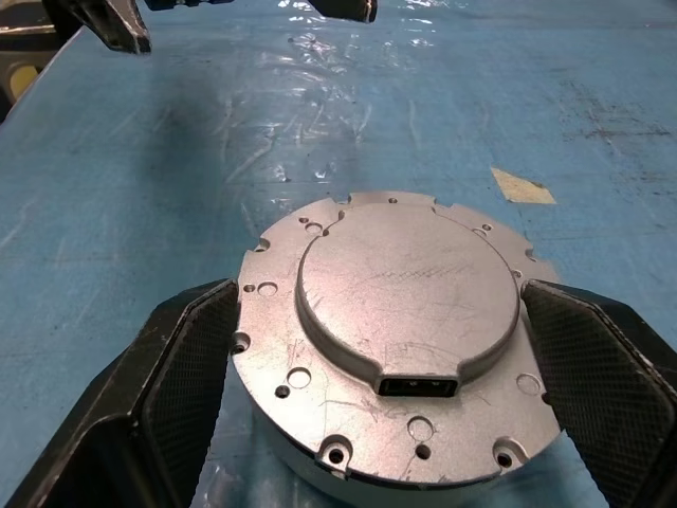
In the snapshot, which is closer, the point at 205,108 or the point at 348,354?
the point at 348,354

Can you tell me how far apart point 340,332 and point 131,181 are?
166 millimetres

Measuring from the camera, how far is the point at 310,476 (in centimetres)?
9.9

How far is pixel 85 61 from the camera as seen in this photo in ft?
0.97

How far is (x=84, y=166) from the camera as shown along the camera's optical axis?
215mm

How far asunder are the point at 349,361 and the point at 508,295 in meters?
0.04

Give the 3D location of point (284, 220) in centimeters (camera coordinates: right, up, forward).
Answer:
(-1.4, 1.0, 12.3)

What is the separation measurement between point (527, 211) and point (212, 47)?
257mm

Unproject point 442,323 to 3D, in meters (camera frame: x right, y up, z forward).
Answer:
(0.024, -0.015, 0.091)

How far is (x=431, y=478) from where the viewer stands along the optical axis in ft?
0.25

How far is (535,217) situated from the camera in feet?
0.65

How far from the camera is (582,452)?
80 mm

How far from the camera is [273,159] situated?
224mm

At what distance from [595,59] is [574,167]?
0.526 ft

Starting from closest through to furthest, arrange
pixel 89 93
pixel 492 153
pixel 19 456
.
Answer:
pixel 19 456, pixel 492 153, pixel 89 93

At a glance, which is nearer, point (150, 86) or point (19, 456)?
point (19, 456)

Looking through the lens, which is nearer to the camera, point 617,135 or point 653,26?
point 617,135

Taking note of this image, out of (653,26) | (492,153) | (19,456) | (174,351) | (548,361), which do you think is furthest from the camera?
(653,26)

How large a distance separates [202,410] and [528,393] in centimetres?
6.7

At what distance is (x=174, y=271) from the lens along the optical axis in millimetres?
170

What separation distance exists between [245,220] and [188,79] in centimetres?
14.5

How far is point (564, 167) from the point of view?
22.6 cm

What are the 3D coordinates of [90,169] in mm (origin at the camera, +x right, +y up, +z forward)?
(-124, 44, 213)
